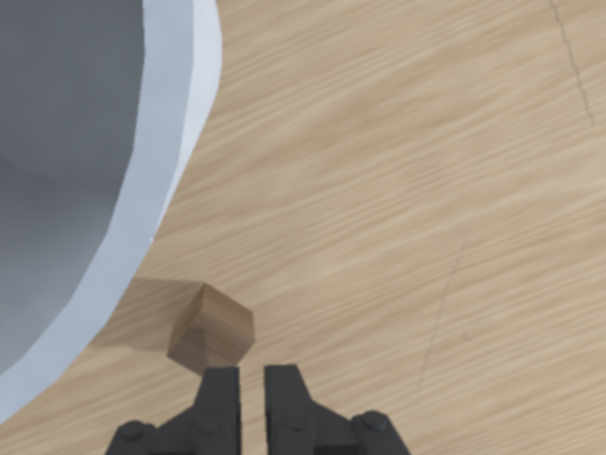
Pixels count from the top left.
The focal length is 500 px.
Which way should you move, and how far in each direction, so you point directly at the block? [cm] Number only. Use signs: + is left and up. [1.1, 0.9]
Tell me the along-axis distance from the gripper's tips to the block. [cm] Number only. 1.5
